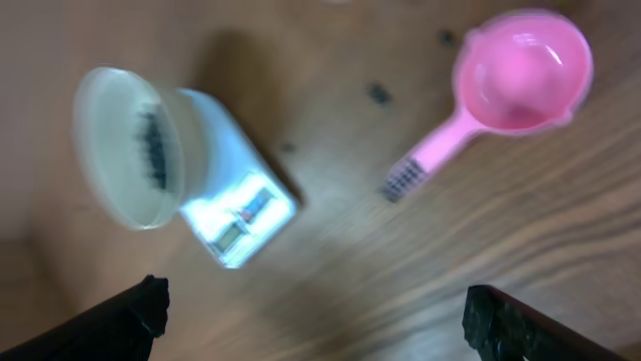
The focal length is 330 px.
- In image terms, is the scoop near (519, 73) left of the end effector? (yes/no)
- no
- Must the jaws be moved left so they line up with the bowl near (127, 145)? (yes/no)
- yes
- How much more forward travel do the fingers need to be level with the scoop near (519, 73) in millimetres? Tell me briefly.
- Roughly 152 mm ahead of the tips.
- How far must the end effector move forward until its tips are level with the bowl near (127, 145) in millimetres? Tell me briefly.
- Close to 311 mm.
